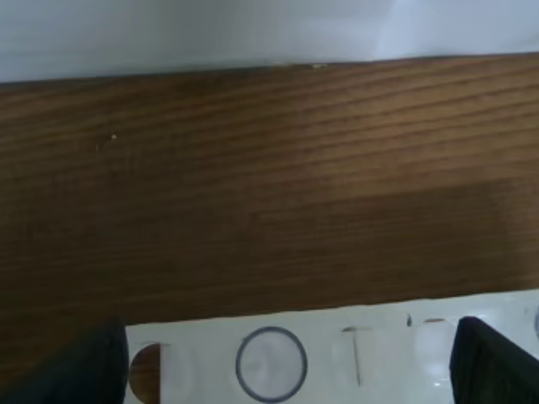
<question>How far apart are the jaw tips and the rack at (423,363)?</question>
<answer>about 81 mm</answer>
